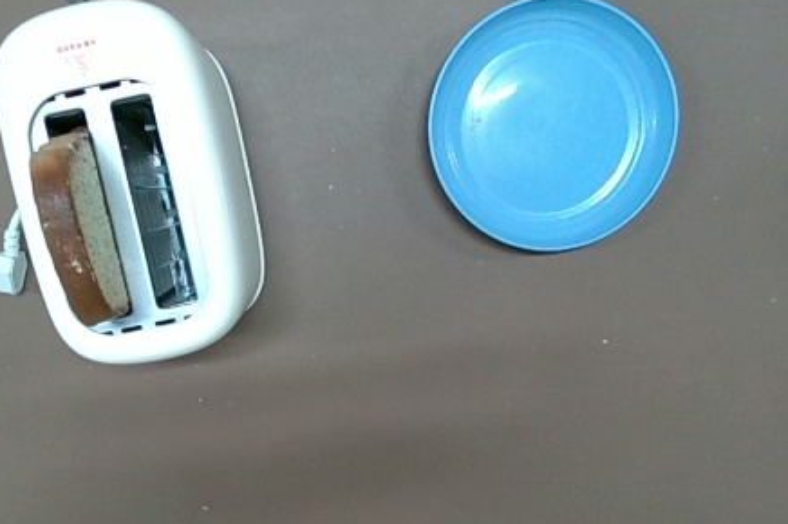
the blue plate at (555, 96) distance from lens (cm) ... 56.3
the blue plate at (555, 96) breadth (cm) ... 19.6
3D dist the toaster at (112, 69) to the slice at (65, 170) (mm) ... 85
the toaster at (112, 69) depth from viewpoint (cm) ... 41.3
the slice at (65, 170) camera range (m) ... 0.365
